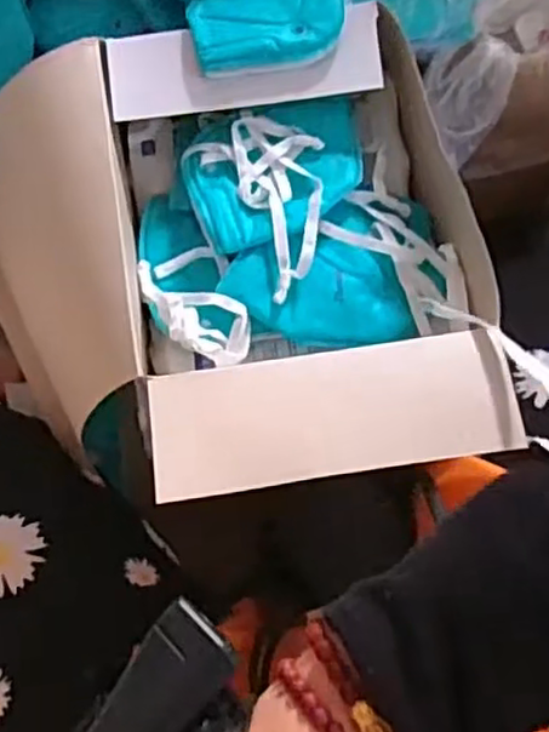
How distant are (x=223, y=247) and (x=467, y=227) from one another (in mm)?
143

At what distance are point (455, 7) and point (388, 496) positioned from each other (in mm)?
343

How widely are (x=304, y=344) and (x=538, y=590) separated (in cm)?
22.4

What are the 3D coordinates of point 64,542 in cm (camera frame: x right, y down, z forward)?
(-12.8, 10.7, 49.9)

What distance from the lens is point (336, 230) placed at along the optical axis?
496mm

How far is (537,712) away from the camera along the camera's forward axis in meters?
0.285

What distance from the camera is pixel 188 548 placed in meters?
0.551

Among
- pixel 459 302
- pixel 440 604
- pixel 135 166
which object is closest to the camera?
pixel 440 604

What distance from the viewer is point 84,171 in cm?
46.9

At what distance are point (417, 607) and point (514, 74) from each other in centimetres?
44.0

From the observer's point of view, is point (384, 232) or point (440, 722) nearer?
point (440, 722)

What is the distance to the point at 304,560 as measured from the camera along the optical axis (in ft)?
1.751

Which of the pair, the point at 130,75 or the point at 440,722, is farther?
the point at 130,75

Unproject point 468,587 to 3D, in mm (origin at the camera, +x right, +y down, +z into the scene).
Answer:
(64, 72, 278)

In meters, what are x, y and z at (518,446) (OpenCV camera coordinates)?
(0.114, 0.037, 0.391)

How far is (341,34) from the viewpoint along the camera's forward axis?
51.7 cm

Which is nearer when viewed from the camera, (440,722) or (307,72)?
(440,722)

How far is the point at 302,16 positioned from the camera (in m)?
0.520

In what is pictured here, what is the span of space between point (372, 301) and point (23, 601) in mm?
268

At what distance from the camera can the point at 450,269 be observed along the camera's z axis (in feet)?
1.604

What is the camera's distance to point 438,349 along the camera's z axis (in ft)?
1.398

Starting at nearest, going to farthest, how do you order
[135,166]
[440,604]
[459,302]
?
[440,604] → [459,302] → [135,166]

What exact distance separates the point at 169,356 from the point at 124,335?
59 mm
